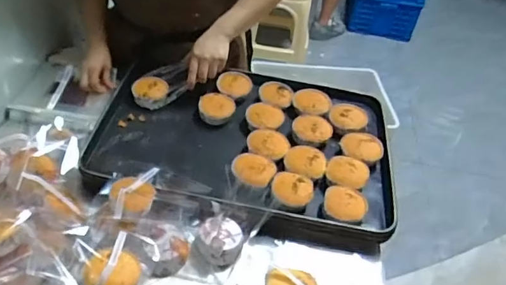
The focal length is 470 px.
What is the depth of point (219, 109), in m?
1.003
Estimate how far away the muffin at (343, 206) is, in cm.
83.1
